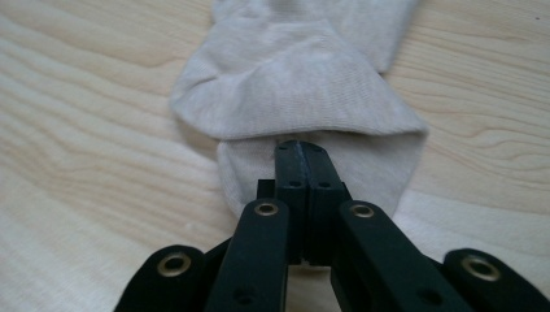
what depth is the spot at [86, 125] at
Looking through the camera, the spot at [86, 125] is about 12.5 cm away.

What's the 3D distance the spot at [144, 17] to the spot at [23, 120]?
The 3D distance between the spot at [144, 17] and the spot at [23, 120] comes to 8.0 cm.

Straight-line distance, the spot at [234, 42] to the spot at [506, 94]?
The spot at [234, 42] and the spot at [506, 94] sit about 13.5 cm from each other.

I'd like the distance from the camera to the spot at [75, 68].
Measured from the camera, the spot at [75, 68] is 14.0 cm away.

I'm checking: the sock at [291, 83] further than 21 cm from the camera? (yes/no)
No.

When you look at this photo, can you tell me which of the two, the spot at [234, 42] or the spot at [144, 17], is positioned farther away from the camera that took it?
Measured from the camera, the farther of the spot at [234, 42] and the spot at [144, 17] is the spot at [144, 17].

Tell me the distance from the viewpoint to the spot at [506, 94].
The distance between the lens and the spot at [506, 94] is 13.8 cm.

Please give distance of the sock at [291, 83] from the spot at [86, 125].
The distance of the sock at [291, 83] from the spot at [86, 125] is about 9.3 cm.

